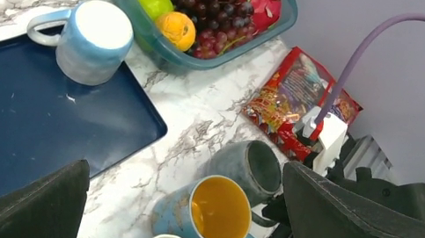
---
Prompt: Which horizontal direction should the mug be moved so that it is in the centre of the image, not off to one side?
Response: Right

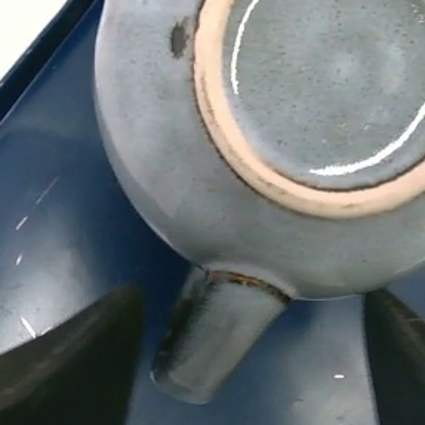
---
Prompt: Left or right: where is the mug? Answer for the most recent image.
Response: Right

